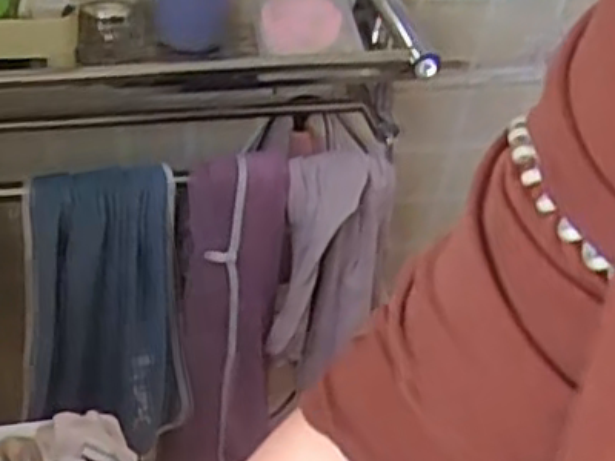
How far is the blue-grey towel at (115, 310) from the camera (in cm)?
94.0
